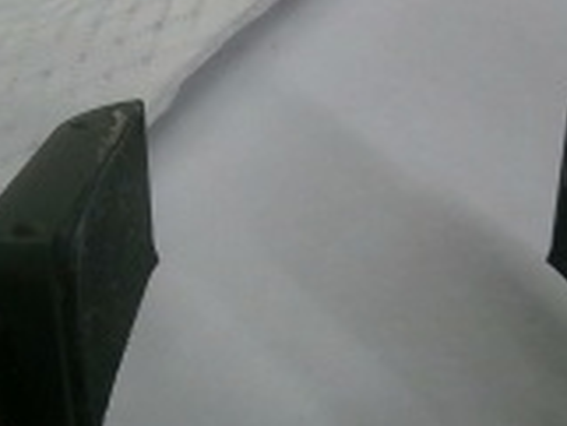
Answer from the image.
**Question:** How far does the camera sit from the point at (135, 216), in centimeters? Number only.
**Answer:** 9.5

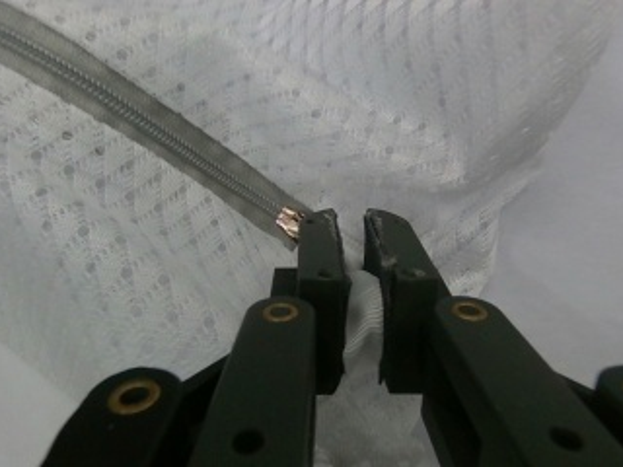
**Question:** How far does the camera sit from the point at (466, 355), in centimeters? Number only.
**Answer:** 6.3

